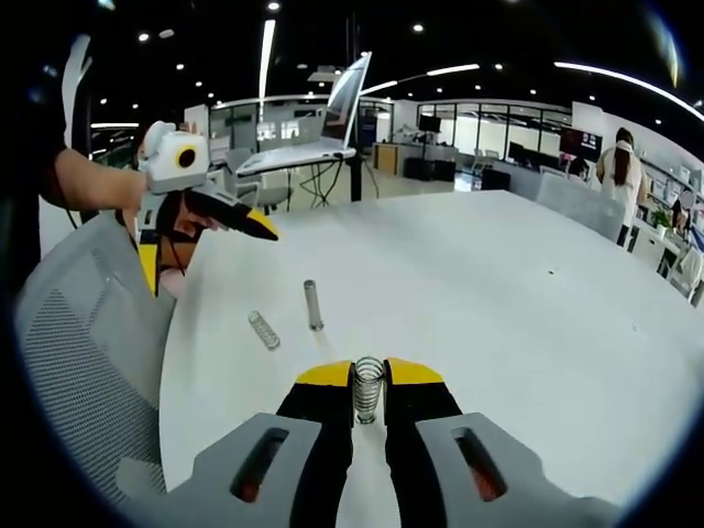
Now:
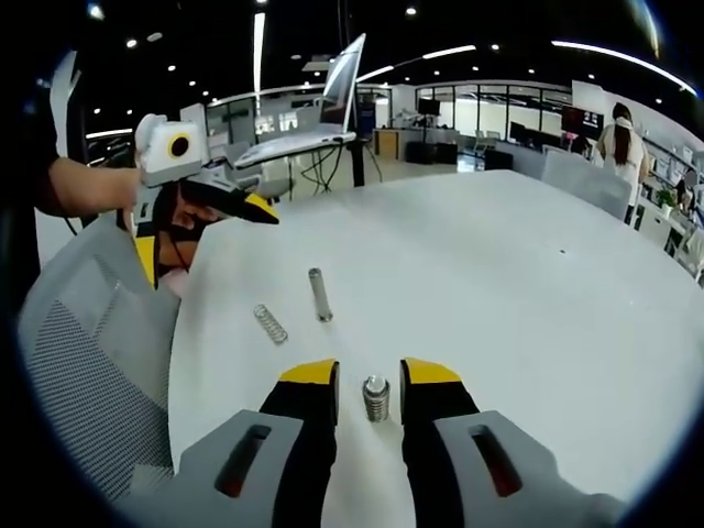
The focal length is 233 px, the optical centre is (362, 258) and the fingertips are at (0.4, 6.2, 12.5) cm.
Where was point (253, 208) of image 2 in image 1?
[254, 223]
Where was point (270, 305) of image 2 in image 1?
[264, 312]
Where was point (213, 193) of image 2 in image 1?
[216, 205]
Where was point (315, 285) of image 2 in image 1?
[309, 296]
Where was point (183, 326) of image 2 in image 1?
[177, 326]
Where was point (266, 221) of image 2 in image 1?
[266, 237]
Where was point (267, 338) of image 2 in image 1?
[260, 343]
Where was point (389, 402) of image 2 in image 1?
[375, 404]
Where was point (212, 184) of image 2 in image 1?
[216, 196]
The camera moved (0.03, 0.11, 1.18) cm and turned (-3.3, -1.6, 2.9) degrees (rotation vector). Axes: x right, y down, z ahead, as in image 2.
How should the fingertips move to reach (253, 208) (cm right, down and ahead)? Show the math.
Match in image 1: (254, 223)
Lens distortion: small
Without the rotation = (254, 223) rotated by (3.3, 1.6, -2.9) degrees = (259, 215)
Disparity in y = 215 - 208 = 7 px, too small to triangulate
Depth by eye ≈ 24.1 cm
Right of the camera ≈ -12.4 cm
Down from the camera ≈ -5.7 cm
From the fingertips = (right, down, depth) - fingertips = (-12.4, -5.7, 24.1) - (0.4, 6.2, 12.5) = (-12.8, -11.9, 11.6) cm
Between the fingers? no
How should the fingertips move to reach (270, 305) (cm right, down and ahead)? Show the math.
Match in image 1: (264, 312)
Lens distortion: small
Without the rotation = (264, 312) rotated by (3.3, 1.6, -2.9) degrees = (275, 302)
Disparity in x = 275 - 270 = 5 px, too small to triangulate
Depth by eye ≈ 25.2 cm
Right of the camera ≈ -10.7 cm
Down from the camera ≈ 5.4 cm
From the fingertips = (right, down, depth) - fingertips = (-10.7, 5.4, 25.2) - (0.4, 6.2, 12.5) = (-11.1, -0.8, 12.7) cm
Between the fingers? no
